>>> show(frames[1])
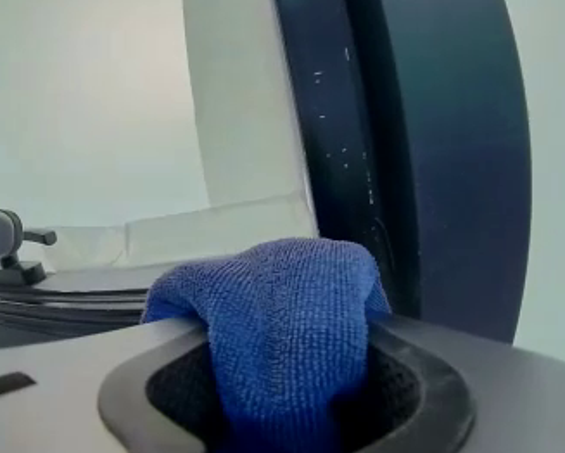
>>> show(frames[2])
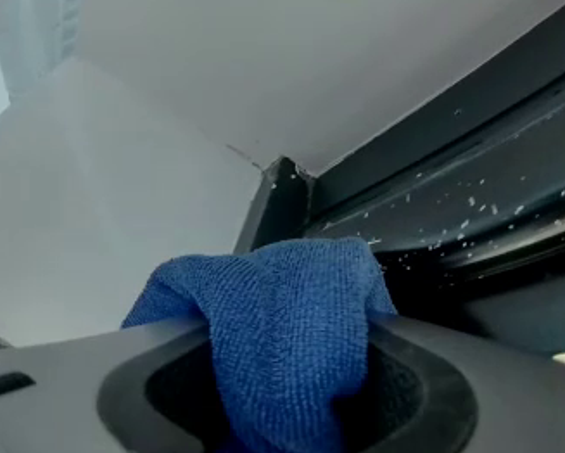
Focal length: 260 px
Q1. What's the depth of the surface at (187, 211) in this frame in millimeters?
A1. 233

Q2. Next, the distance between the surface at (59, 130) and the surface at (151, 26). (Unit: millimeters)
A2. 121

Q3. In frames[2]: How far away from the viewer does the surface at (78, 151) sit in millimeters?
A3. 185

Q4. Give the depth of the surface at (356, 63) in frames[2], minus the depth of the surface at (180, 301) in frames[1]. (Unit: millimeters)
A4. 63

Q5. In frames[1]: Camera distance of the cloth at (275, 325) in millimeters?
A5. 74

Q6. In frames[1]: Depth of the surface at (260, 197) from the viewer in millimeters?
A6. 234

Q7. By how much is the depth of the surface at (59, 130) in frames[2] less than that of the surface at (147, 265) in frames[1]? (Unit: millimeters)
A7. 86

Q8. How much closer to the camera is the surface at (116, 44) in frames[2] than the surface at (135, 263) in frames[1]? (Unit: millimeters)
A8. 96

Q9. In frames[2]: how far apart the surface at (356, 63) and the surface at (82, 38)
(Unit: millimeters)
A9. 246

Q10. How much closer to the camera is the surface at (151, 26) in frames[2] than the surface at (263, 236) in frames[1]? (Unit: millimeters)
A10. 92

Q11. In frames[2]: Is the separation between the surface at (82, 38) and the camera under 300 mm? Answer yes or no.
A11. yes

